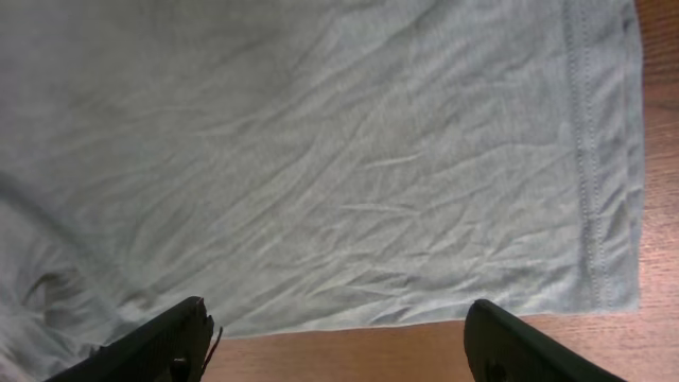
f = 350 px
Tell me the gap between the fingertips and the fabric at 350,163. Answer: 12.5 cm
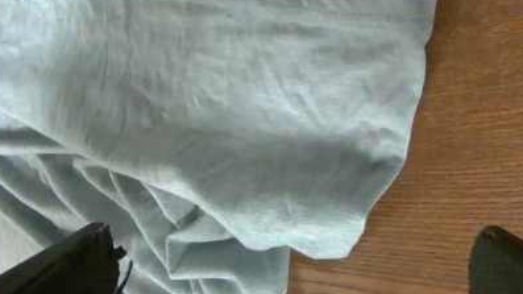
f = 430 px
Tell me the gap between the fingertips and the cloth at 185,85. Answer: 19.4 cm
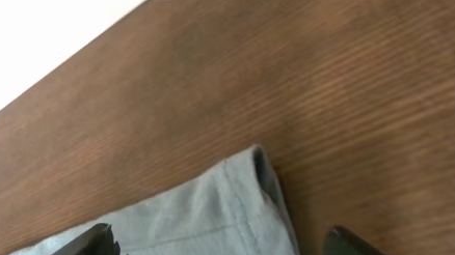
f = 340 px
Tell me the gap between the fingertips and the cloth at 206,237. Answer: 5.9 cm
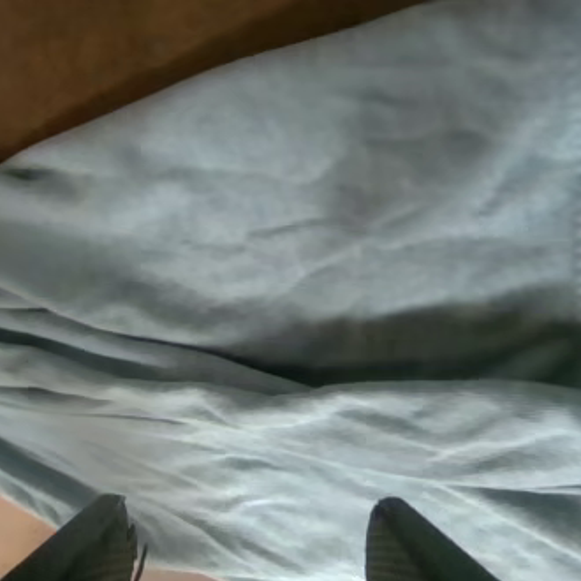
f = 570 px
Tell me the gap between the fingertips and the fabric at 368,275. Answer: 6.9 cm
